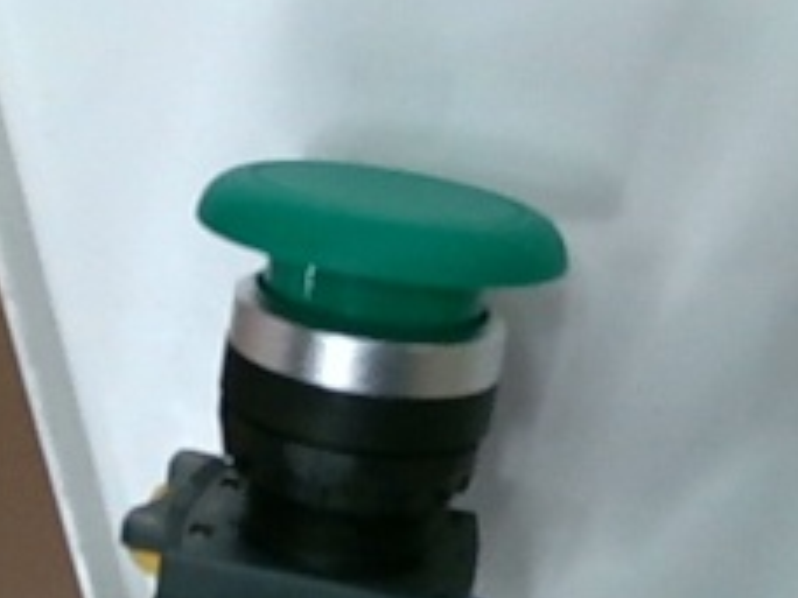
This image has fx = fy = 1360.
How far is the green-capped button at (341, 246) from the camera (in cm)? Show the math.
Real span ≈ 3.9 cm
Edge pixels: (209, 226), (555, 279)
Span in the image = √((555 − 209)² + (279 − 226)²) = 350 px
Distance = focal length × real span / span in the image = 1360 × 3.9 / 350 = 15.2 cm
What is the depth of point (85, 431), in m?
0.226
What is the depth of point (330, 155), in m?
0.185
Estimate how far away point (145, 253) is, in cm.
20.6
